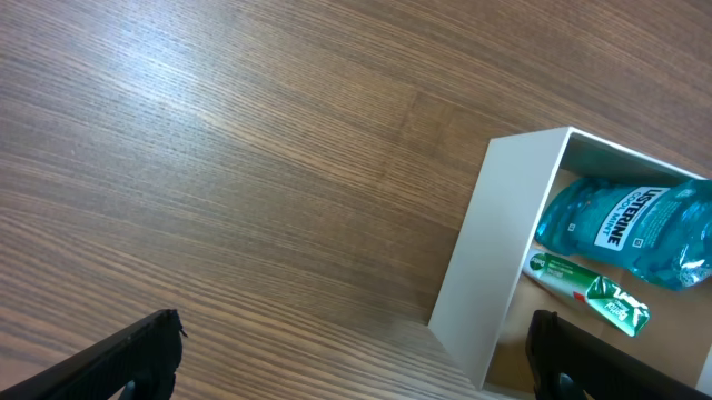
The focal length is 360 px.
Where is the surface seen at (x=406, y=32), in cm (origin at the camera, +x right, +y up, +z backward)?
(4.4, 14.7, -31.5)

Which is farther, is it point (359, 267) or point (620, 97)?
point (620, 97)

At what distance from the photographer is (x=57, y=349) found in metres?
0.294

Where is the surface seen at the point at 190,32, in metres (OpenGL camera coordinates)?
(-0.135, 0.137, -0.292)

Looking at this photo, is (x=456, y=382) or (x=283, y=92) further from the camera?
(x=456, y=382)

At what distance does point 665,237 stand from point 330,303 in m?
0.247

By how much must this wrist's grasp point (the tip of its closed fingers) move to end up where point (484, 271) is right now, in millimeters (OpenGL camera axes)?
(97, -19, -174)

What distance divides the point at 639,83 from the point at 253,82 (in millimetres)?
366

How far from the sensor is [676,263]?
0.215m

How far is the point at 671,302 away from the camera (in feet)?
0.998

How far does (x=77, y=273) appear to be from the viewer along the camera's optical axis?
0.292 meters

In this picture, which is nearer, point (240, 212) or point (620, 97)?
point (240, 212)

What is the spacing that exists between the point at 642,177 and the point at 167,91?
0.377m

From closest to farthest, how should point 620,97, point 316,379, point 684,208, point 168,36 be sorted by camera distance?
point 684,208 < point 168,36 < point 316,379 < point 620,97

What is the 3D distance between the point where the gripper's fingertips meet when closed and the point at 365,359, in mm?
261

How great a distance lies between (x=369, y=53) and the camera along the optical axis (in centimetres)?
31.2

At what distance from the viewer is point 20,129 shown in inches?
10.99

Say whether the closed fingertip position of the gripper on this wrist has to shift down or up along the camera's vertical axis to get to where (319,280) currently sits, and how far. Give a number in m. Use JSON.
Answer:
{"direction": "down", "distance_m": 0.037}

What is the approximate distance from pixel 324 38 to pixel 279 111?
7.3cm

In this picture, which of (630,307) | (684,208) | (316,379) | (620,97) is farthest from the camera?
(620,97)

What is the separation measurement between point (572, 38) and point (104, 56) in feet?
1.343

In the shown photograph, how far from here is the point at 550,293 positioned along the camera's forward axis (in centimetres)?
34.9

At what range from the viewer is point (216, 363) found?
0.312 meters

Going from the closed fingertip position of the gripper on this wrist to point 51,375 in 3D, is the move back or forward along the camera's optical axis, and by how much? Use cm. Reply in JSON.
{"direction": "back", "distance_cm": 3.4}

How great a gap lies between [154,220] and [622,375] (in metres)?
0.318

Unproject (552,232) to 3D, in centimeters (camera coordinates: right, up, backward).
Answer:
(17.4, -2.8, -31.9)

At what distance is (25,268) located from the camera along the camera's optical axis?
0.939 feet
